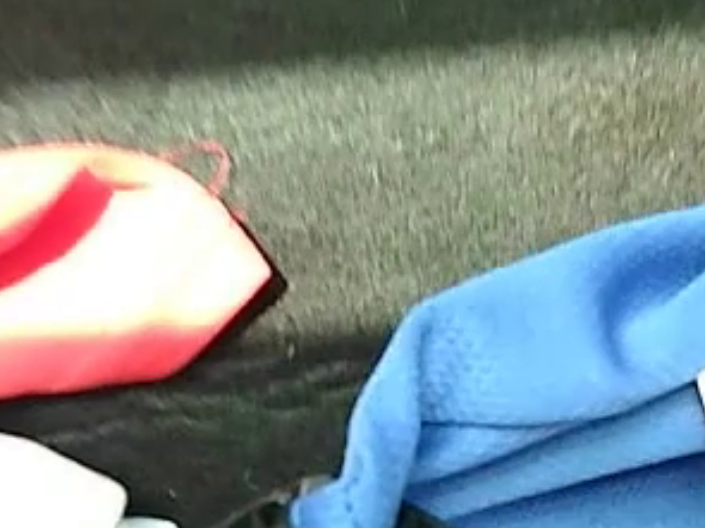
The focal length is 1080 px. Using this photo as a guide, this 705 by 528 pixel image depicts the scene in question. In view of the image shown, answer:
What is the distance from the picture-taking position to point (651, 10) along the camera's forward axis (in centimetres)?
20.3

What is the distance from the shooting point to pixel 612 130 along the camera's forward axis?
0.21 m

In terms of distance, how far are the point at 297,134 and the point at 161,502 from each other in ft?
0.28

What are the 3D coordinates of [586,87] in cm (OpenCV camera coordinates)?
(4.4, -3.3, 20.7)

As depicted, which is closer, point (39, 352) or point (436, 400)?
point (436, 400)

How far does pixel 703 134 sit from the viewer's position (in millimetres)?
207

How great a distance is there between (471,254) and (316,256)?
0.03 meters

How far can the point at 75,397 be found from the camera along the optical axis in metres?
0.23

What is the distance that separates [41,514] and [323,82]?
0.10 m

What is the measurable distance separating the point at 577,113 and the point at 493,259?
0.03 m

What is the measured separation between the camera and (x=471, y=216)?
214 mm

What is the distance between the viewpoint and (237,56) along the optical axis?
0.693ft

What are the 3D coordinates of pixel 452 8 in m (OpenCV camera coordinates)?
(0.019, -0.047, 0.206)

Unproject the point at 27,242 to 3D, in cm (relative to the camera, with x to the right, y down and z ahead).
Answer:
(-5.7, -0.3, 19.8)

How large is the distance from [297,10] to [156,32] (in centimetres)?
2.7

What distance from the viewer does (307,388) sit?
0.23 meters

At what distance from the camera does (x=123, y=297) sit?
0.20 metres

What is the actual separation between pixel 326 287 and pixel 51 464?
0.203ft

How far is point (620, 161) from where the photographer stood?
0.21m

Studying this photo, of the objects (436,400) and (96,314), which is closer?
(436,400)
